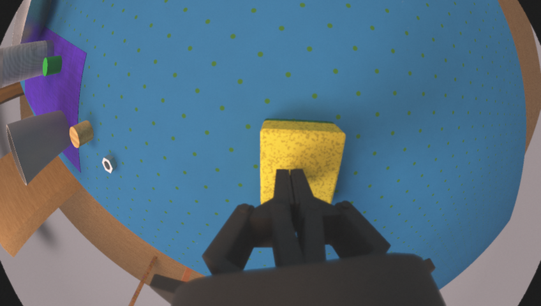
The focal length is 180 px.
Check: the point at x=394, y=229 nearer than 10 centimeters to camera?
No.
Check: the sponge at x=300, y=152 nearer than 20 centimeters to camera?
Yes.
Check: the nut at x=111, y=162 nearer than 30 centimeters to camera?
Yes.
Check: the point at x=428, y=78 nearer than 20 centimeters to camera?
Yes.
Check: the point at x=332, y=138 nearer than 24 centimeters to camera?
Yes.
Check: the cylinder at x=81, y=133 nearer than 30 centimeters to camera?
Yes.
